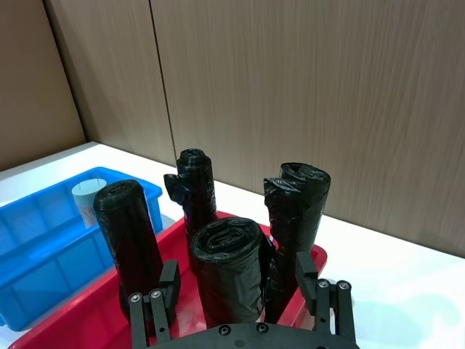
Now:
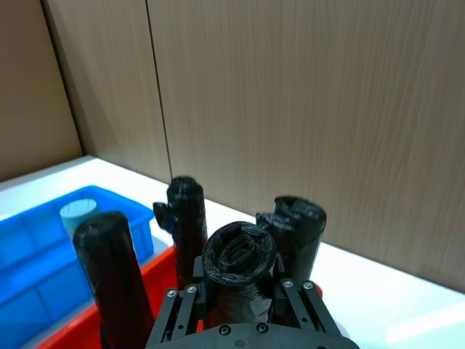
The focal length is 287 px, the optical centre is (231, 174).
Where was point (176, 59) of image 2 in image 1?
[178, 39]
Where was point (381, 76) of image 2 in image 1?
[381, 48]
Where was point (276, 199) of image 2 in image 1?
[282, 165]
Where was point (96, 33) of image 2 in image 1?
[96, 17]
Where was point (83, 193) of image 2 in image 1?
[92, 173]
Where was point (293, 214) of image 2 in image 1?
[299, 177]
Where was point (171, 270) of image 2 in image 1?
[181, 239]
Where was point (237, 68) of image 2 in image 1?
[239, 46]
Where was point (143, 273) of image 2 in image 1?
[157, 241]
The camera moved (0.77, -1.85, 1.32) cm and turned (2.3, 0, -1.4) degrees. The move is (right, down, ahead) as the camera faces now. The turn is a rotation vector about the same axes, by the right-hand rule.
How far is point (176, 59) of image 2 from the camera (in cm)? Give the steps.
Match in image 1: (178, 39)
Lens distortion: small
With the camera's turn undone = (178, 39) rotated by (-2.3, 0, 1.4) degrees = (182, 52)
Shift in y = 52 - 59 = -7 px, too small to triangulate
Depth ~ 51.7 cm
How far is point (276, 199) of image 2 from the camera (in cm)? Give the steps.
Match in image 1: (282, 165)
Lens distortion: small
With the camera's turn undone = (282, 165) rotated by (-2.3, 0, 1.4) degrees = (282, 178)
Shift in y = 178 - 199 = -21 px
Pixels from centre = 178 - 174 = 4 px
Depth = (focal length * move down - pixels from centre * move ahead) / shift = (287 * (-1.85) - 4 * 1.32) / (-21) = (-530.95 - 5.28) / (-21) = -536.23 / (-21) = 25.5 cm
